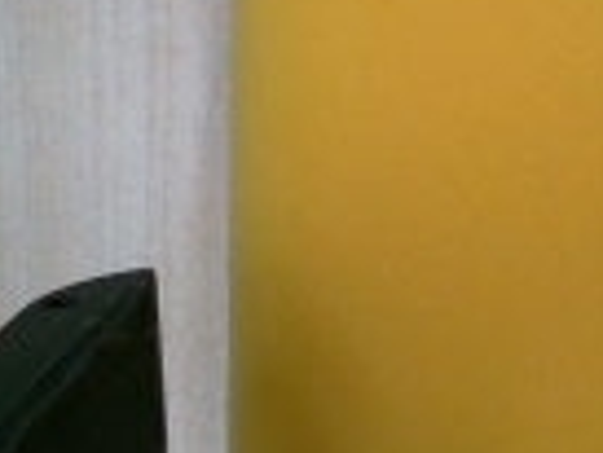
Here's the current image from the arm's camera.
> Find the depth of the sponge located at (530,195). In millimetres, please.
Looks like 111 mm.
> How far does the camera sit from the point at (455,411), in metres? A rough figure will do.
It's roughly 0.11 m from the lens.
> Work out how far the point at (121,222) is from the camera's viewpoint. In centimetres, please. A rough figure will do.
It's about 16 cm away.
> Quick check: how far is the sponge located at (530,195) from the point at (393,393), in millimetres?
They're about 28 mm apart.
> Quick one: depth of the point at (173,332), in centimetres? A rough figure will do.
15 cm from the camera.
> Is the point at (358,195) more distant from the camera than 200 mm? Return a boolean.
false
